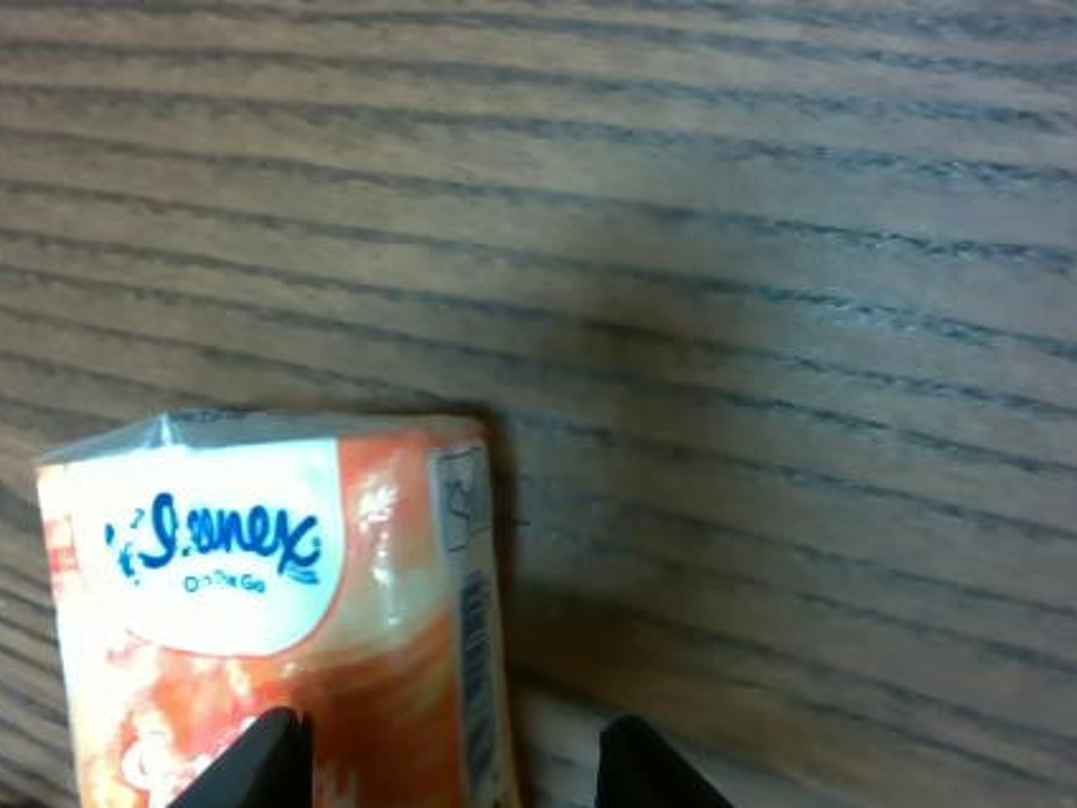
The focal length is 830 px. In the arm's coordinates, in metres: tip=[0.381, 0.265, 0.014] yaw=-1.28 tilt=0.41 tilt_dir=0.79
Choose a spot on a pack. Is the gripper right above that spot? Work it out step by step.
Pack: pixel (267, 611)
Going straight down, the gripper lands at: (461, 755)
Offset right in the image ≈ -0.021 m
Offset up in the image ≈ 0.017 m
Image right, in the arm's axes = (cos(yaw), sin(yaw)) = (cos(-1.28), sin(-1.28)) = (0.287, -0.958)
Image up, in the arm's axes = (-sin(yaw), cos(yaw)) = (0.958, 0.287)
Move = offset right * image right + offset up * image up = -0.021 * (0.287, -0.958) + 0.017 * (0.958, 0.287) = (0.010, 0.025) m
Goal = tip + move = (0.381, 0.265) + (0.010, 0.025) = (0.391, 0.290) m
Length of the move = sqrt(0.010^2 + 0.025^2) = 0.027 m
Lined up (within 0.02 m)? 0.027 >= 0.02, so no
